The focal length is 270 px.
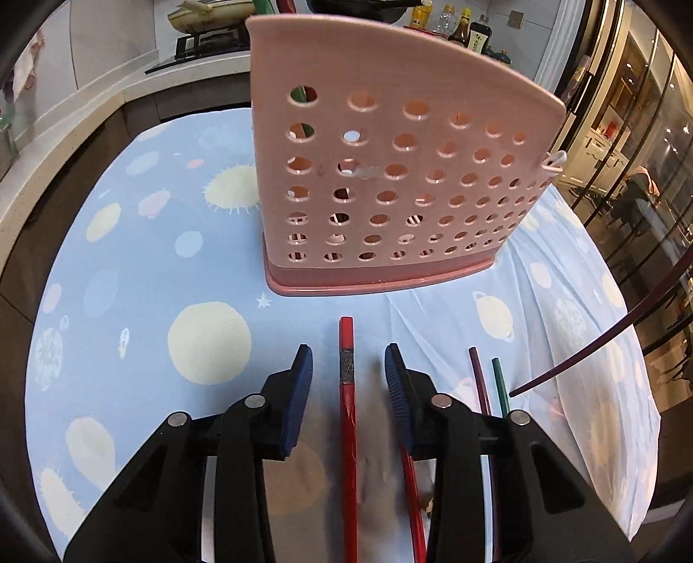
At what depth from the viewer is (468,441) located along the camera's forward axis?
0.188ft

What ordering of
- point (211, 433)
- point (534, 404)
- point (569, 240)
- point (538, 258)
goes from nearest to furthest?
1. point (211, 433)
2. point (534, 404)
3. point (538, 258)
4. point (569, 240)

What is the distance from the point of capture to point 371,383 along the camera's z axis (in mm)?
140

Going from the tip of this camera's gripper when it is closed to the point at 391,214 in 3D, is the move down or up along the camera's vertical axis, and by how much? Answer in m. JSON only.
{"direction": "up", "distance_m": 0.066}

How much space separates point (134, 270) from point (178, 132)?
0.227 m

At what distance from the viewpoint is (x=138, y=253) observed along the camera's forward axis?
0.527 feet

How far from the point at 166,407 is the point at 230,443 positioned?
0.304 feet

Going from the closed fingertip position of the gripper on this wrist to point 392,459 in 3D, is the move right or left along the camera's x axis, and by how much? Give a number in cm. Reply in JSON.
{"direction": "right", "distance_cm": 2.4}

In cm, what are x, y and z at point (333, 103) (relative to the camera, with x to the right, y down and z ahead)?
(-0.4, -5.7, 7.2)

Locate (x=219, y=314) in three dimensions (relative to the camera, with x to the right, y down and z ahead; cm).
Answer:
(-7.8, 2.0, 14.8)

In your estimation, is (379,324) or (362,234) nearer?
(362,234)

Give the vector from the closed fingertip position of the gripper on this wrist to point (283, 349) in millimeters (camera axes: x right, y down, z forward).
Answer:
(-36, 4, 13)

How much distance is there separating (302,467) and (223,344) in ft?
0.267

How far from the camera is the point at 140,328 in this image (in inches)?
5.20

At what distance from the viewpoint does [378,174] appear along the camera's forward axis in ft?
0.332

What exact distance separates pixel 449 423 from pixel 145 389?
156 mm

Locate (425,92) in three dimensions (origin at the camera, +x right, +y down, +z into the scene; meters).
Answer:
(0.026, -0.063, 0.070)

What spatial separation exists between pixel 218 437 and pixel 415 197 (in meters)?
0.122

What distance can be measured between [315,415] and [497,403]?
4.53 inches

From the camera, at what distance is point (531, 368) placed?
0.155m

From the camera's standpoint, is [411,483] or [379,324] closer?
[411,483]

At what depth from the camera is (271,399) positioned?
8.0 centimetres

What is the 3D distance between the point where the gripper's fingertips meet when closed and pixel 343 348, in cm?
1.9

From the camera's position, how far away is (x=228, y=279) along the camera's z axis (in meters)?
0.162

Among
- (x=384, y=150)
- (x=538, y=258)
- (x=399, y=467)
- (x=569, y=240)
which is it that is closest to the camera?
(x=384, y=150)

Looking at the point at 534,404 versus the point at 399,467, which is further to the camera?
the point at 534,404

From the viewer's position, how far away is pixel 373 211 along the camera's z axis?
119 millimetres
